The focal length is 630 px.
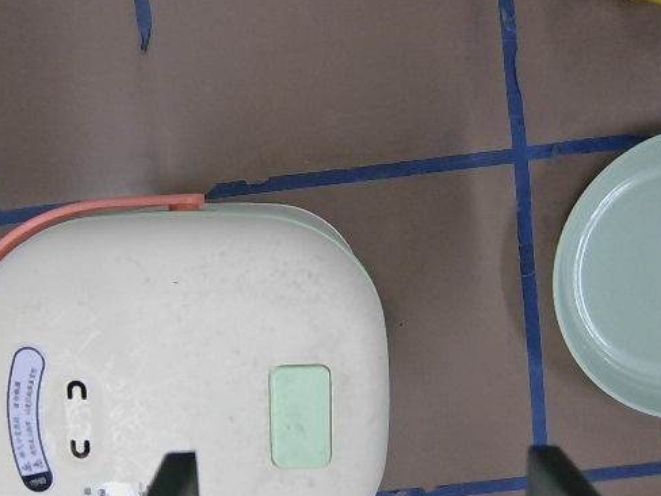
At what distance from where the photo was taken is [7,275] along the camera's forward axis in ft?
0.851

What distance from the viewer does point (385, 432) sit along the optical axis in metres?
0.280

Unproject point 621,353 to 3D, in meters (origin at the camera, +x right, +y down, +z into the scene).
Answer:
(0.202, 0.073, 0.439)

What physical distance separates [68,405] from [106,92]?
0.240m

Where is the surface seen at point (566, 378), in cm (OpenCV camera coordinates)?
(17.0, 9.4, 45.4)

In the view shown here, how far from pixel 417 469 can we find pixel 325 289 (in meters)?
0.256

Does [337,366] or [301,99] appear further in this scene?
[301,99]

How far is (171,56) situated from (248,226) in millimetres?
209

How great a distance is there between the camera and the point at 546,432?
459 millimetres

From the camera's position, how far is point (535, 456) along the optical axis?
146 millimetres

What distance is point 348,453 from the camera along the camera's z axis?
26.9cm

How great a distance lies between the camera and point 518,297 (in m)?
0.445

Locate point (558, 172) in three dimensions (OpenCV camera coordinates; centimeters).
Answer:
(15.7, -5.2, 43.4)

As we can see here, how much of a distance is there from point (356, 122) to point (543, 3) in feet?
0.482

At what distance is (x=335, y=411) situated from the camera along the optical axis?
265 mm

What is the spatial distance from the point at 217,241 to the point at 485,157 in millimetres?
238

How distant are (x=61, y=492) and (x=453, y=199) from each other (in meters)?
0.296

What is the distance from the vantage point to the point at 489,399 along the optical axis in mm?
455

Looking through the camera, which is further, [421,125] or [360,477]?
[421,125]

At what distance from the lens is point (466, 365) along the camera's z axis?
0.452 metres
